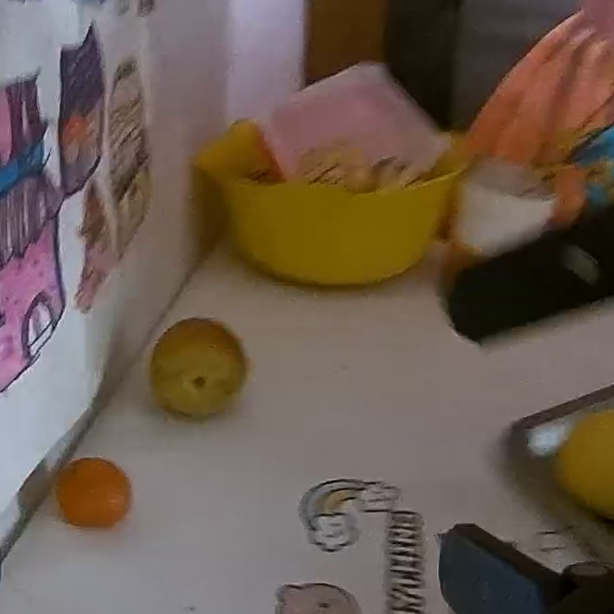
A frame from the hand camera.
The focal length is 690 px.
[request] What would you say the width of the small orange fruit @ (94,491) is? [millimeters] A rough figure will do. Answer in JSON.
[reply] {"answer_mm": 34}
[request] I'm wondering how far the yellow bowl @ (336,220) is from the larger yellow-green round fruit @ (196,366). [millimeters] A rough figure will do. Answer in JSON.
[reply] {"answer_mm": 181}
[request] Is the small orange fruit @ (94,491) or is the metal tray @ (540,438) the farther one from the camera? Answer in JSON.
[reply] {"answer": "metal tray"}
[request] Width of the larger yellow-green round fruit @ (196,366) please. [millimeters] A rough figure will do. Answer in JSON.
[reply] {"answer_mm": 52}
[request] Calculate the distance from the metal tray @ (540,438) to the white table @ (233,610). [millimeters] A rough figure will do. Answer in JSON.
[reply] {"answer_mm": 203}
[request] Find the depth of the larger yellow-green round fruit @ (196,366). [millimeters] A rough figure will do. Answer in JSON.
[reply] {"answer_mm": 348}
